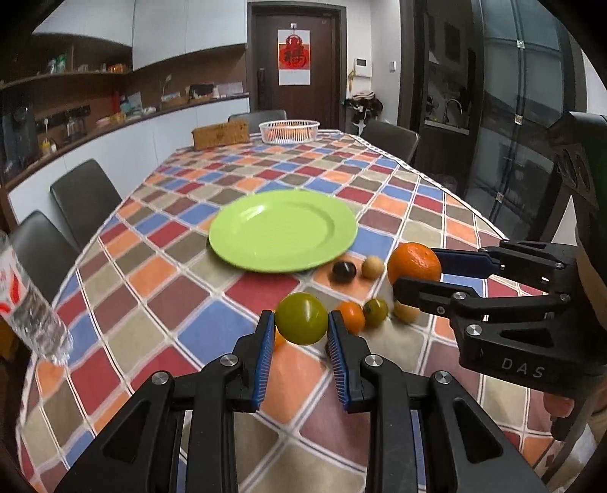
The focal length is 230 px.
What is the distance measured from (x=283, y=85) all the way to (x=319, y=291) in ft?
8.096

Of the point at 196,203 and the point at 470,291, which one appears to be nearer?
the point at 470,291

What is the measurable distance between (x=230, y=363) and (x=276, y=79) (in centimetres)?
259.3

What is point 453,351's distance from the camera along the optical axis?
190mm

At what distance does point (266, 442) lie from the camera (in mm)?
138

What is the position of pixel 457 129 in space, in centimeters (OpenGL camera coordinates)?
(168.5, 138.6, -180.9)

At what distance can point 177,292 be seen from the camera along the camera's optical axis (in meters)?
0.260

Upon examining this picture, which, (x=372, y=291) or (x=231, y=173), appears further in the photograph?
(x=231, y=173)

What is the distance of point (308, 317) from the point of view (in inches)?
4.36

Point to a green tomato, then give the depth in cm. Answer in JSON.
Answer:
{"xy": [300, 317], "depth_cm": 11.0}

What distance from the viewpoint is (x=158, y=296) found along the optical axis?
254 mm

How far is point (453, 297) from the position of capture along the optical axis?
98 mm

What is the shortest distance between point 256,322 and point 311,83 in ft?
8.431

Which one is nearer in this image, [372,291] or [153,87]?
[372,291]

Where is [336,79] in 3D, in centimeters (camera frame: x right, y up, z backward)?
(37.6, 188.7, -192.8)

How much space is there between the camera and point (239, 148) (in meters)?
0.837

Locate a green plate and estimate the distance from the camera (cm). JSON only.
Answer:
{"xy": [282, 230], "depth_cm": 35.4}

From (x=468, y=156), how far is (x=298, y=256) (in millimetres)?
1529

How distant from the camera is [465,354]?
0.068m
